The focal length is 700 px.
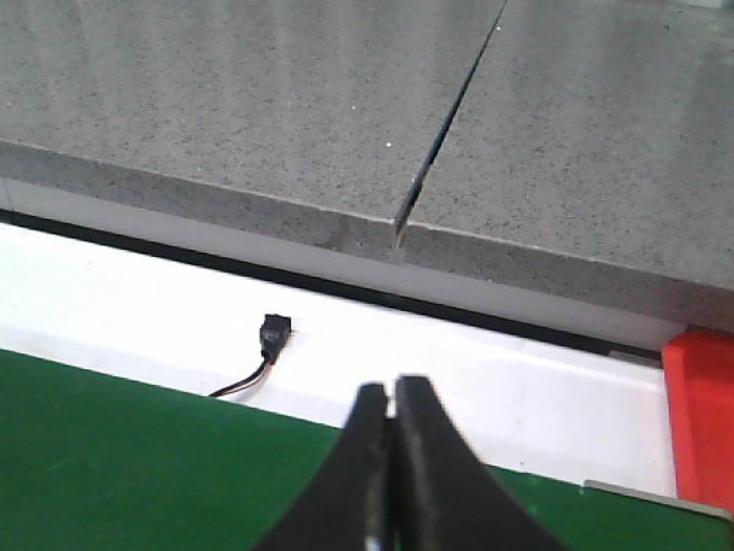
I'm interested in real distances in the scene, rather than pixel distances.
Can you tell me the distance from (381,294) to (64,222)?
11.61 inches

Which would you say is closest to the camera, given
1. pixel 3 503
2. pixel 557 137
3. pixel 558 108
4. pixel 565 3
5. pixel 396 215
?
pixel 3 503

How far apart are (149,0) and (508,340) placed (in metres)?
0.603

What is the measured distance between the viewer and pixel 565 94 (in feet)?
2.269

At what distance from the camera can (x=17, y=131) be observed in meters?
0.587

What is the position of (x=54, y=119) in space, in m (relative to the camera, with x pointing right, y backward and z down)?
(-0.266, -0.604, -0.133)

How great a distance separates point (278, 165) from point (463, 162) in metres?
0.153

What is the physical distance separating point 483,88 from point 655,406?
0.350 metres

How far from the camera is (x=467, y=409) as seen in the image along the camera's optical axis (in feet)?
1.650

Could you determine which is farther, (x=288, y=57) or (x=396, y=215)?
(x=288, y=57)

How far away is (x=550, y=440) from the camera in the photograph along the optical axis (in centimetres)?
48.4

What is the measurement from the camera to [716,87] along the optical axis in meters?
0.721

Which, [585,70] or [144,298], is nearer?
[144,298]

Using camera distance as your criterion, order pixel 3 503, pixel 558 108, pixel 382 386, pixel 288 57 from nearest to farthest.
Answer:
pixel 382 386, pixel 3 503, pixel 558 108, pixel 288 57

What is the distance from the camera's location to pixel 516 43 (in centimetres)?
79.1

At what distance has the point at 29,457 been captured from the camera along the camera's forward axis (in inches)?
14.96

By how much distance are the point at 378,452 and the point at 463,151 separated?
1.732 ft

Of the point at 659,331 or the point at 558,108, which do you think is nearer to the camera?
the point at 659,331

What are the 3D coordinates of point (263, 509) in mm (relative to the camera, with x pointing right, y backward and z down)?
(-52, -362, 117)

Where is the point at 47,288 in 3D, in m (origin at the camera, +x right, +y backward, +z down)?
(-0.261, -0.585, 0.011)

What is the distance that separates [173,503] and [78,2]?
2.223ft

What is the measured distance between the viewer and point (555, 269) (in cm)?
49.9

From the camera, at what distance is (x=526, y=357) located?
0.545 m
